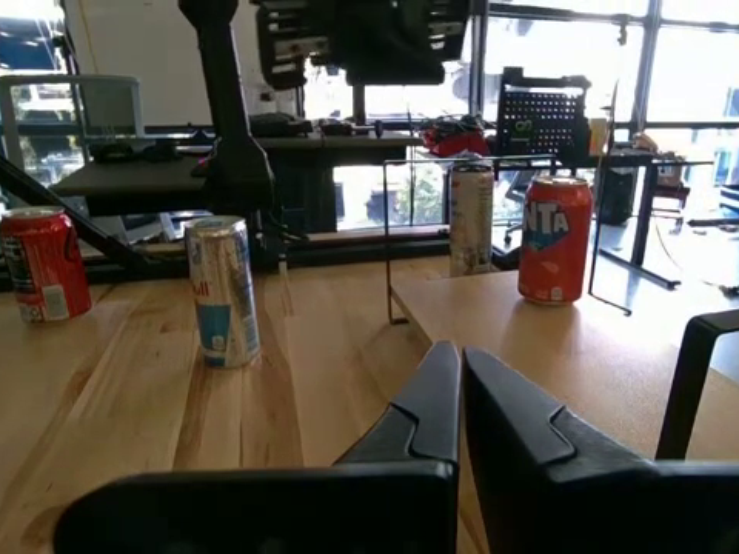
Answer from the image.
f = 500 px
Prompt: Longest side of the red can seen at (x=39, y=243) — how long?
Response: Roughly 4.7 in

